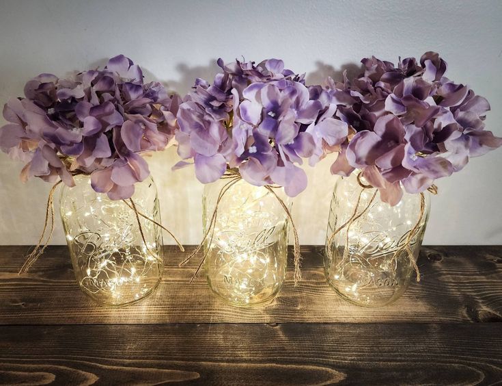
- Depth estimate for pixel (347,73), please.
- Approximately 0.563 metres
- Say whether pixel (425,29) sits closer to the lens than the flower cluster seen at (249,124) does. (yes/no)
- No
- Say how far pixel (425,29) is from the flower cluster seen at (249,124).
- Approximately 0.211 metres
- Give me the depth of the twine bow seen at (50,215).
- Approximately 0.632 metres
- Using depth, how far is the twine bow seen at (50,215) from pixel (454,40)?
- Approximately 0.450 metres
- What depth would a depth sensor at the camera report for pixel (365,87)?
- Approximately 0.520 metres
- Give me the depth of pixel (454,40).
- Approximately 0.557 metres
